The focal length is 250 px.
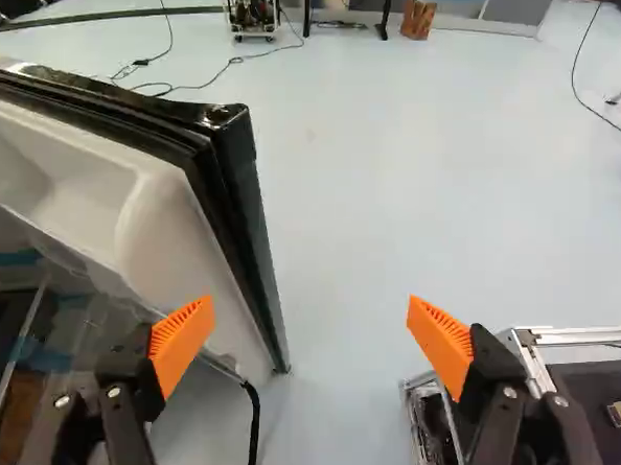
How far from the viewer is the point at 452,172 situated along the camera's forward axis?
1.483 m

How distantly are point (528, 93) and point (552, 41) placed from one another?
217.8 cm

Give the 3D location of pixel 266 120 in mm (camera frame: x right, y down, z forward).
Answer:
(-303, -763, 1753)

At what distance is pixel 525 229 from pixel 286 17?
3.547m

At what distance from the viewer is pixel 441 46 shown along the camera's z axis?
2.895 metres

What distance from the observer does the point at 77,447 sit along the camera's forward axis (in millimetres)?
91

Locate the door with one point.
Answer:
(166,209)

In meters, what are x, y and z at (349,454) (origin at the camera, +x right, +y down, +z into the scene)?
(0.108, 0.608, 0.643)

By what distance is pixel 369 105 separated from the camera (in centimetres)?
196.0

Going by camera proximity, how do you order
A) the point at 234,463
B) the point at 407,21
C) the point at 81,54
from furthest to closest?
the point at 407,21, the point at 81,54, the point at 234,463

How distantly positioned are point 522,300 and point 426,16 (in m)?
3.243

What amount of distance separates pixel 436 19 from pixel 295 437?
4379mm

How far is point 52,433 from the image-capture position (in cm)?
8.1

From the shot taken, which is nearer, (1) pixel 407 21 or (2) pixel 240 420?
(2) pixel 240 420

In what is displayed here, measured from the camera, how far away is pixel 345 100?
78.20 inches

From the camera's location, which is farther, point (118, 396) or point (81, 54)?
point (81, 54)

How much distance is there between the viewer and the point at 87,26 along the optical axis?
3058 mm

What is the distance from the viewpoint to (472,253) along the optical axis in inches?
44.17
